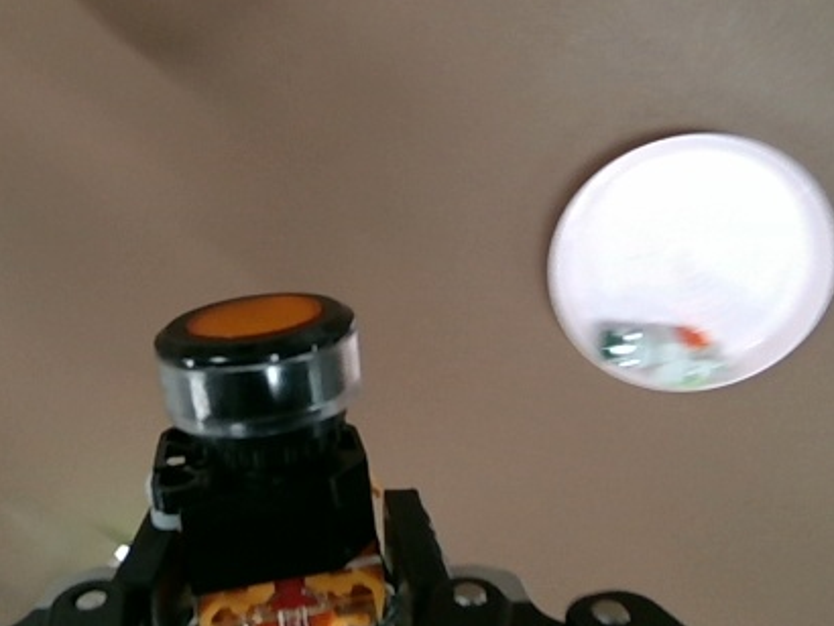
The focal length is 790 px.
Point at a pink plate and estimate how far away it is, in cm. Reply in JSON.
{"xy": [696, 261], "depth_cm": 54.9}
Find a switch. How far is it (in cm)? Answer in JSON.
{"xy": [259, 452], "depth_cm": 12.6}
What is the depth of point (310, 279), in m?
0.61
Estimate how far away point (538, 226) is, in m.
0.57
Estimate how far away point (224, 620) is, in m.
0.13
